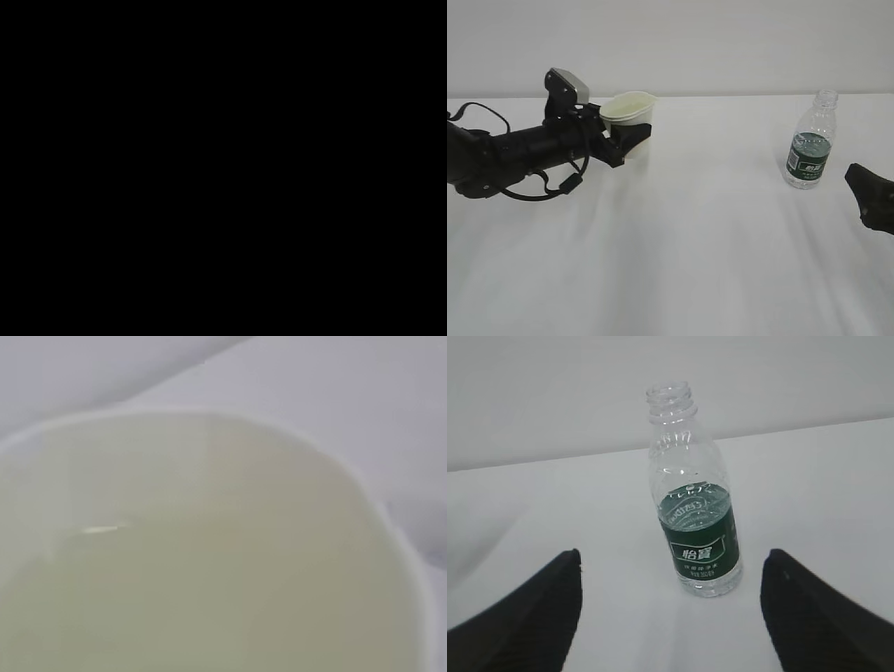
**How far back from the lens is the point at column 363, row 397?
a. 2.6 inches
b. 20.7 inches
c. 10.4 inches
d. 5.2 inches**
b

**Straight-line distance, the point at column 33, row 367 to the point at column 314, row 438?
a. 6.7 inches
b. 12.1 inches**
a

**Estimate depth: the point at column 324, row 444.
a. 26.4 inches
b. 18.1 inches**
b

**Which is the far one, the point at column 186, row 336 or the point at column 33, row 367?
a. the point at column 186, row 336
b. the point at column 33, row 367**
a

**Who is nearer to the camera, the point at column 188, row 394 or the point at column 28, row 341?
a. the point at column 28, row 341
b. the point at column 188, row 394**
a

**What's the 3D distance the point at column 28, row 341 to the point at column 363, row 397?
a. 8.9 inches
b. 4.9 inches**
a

